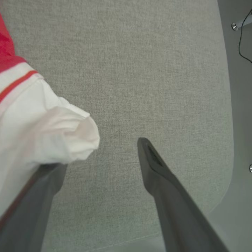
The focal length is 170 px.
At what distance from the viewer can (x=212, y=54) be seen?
22.9 centimetres

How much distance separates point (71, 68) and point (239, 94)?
95.3 centimetres

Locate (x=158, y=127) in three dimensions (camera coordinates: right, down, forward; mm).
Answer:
(33, 1, 185)

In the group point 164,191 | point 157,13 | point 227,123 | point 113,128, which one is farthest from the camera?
point 227,123

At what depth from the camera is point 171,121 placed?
192 millimetres

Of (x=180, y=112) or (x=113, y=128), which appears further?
(x=180, y=112)

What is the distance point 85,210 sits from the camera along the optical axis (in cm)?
14.5

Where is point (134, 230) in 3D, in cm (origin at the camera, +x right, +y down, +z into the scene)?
(0.7, 10.0, 16.6)

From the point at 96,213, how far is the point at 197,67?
0.19 metres

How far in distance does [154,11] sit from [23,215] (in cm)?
21.7

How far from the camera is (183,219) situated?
0.213ft

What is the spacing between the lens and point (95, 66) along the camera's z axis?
6.06 inches

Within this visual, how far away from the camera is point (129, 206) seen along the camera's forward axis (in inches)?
6.51

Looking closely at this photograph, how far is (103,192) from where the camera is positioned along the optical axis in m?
0.15

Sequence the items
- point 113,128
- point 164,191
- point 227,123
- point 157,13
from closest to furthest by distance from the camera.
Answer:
point 164,191 < point 113,128 < point 157,13 < point 227,123

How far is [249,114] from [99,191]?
38.21 inches

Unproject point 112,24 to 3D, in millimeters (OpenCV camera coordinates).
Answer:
(-13, -98, 164)

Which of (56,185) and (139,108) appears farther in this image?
(139,108)

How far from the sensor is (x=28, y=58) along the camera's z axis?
12.6 cm

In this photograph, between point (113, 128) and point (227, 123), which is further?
point (227, 123)

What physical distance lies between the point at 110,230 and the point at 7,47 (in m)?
0.18

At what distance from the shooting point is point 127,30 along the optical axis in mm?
172

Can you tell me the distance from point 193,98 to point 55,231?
19.3cm
